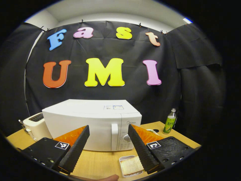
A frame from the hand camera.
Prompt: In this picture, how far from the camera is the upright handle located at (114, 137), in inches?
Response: Depth: 9.2 inches.

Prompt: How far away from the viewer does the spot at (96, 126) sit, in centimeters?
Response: I'd say 23.5 centimeters.

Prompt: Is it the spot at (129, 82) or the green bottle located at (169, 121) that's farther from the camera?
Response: The spot at (129, 82) is farther.

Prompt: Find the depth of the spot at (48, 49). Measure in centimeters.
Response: The camera is 49.0 centimeters from the spot at (48, 49).

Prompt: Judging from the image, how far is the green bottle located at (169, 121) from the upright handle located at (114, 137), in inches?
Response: Looks like 14.0 inches.

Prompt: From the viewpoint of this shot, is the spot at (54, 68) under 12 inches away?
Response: No

